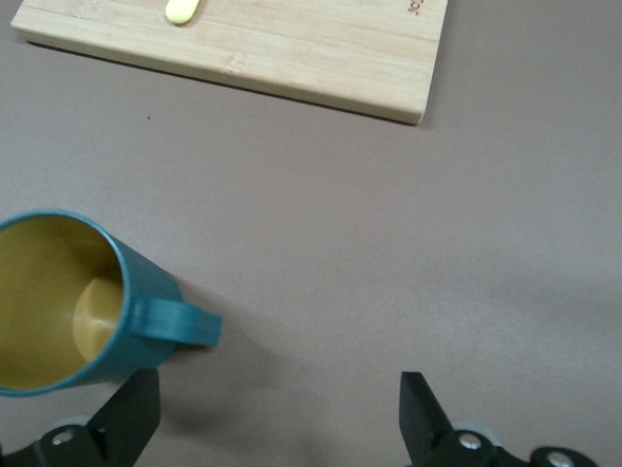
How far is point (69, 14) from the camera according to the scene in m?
0.32

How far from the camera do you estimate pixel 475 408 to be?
0.25 m

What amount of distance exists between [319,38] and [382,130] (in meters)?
0.09

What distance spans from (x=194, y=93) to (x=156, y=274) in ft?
0.53

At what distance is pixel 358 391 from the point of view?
25.1cm

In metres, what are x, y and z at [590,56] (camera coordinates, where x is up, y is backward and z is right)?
(0.139, -0.323, 0.219)

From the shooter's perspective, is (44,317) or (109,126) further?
(109,126)

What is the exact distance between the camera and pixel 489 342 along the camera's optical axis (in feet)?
0.85

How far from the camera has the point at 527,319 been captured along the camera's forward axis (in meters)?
0.26

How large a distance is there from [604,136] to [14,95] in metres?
0.45

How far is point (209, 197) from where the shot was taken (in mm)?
291

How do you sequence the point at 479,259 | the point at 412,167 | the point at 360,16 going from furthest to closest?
1. the point at 360,16
2. the point at 412,167
3. the point at 479,259

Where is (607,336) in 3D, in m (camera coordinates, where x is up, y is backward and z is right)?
(-0.066, -0.260, 0.189)

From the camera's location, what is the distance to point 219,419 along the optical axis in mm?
247

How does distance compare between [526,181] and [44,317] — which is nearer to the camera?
[44,317]

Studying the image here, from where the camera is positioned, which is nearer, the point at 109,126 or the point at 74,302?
the point at 74,302

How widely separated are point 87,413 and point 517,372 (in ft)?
0.88

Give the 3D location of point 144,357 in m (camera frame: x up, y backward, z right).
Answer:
(-0.064, -0.209, -0.086)

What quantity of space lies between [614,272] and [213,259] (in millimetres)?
268

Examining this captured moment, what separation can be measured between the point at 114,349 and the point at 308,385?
12.4 cm

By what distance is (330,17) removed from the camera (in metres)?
0.32

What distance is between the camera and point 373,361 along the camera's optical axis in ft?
0.84

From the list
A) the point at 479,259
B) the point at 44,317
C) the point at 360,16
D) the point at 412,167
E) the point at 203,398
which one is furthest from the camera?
the point at 360,16
